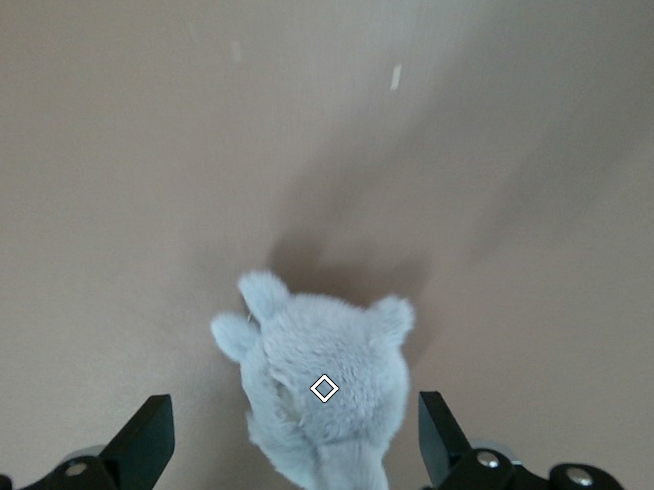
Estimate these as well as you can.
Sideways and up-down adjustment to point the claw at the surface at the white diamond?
0.011 meters to the right and 0.005 meters up
